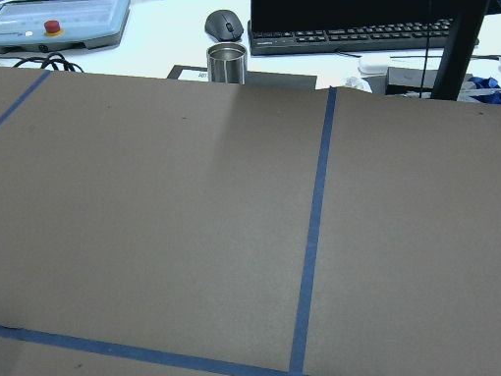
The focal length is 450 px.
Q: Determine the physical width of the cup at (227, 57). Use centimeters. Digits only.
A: 5.4
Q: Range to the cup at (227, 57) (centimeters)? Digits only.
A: 62.9
